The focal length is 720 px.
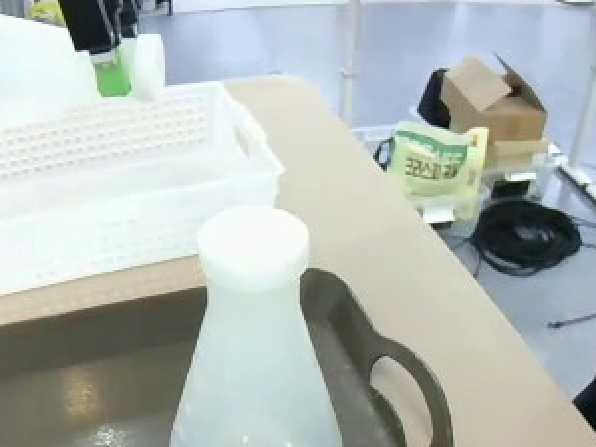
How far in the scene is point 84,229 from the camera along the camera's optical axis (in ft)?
1.82

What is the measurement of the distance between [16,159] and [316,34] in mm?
3261

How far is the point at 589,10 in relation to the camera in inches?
193.55

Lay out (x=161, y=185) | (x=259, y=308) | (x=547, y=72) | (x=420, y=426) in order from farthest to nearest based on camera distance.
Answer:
(x=547, y=72) > (x=161, y=185) > (x=420, y=426) > (x=259, y=308)

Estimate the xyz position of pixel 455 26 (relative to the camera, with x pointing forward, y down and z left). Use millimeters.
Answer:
(4163, -1192, -927)

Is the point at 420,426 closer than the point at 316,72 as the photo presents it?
Yes

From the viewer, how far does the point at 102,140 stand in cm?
72.6

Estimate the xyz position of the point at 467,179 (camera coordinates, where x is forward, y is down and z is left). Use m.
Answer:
(2.046, -0.132, -0.486)

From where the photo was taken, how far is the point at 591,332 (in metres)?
1.83

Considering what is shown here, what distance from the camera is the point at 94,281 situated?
0.58 metres

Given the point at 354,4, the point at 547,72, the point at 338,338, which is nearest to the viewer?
the point at 338,338

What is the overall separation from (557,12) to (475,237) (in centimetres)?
330.3

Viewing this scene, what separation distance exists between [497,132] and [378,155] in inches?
15.36

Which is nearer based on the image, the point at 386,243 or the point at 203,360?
the point at 203,360

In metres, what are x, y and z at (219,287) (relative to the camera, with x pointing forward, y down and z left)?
(0.329, 0.029, 0.036)

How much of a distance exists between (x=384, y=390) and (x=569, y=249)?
1.79 meters

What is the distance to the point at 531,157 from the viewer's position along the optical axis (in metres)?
2.25

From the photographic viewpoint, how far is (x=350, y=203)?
69.2 centimetres

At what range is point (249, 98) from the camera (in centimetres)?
90.5

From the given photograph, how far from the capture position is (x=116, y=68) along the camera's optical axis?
48.6 centimetres

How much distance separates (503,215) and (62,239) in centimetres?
182.7

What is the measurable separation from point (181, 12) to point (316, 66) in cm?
115.7
